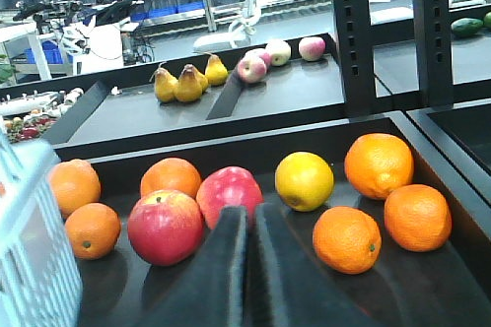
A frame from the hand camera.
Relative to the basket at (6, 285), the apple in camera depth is farther.
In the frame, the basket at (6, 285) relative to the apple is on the left.
